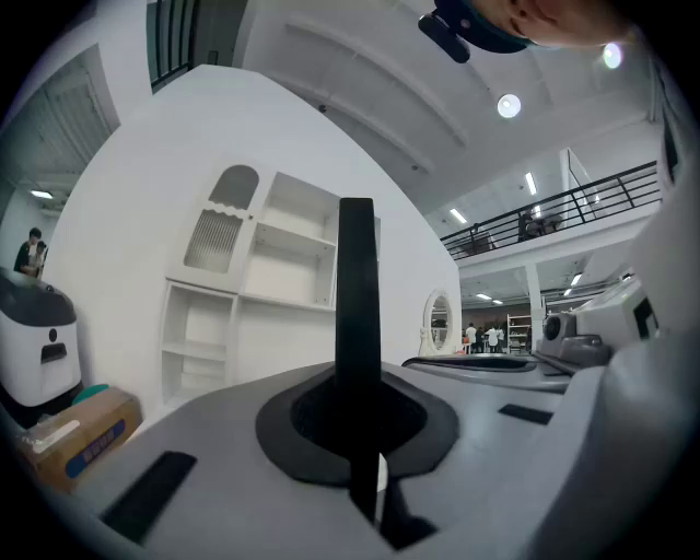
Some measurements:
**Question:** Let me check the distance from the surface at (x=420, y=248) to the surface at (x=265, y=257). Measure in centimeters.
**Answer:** 151.8 centimeters

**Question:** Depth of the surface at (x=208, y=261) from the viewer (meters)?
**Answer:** 0.512 meters

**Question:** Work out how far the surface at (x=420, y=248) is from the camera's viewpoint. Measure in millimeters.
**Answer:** 1709 millimeters

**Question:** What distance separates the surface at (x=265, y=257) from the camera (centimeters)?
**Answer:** 85.4 centimeters

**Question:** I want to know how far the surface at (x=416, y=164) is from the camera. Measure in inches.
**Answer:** 149.7 inches

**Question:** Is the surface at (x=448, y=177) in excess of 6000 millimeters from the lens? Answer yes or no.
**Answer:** No

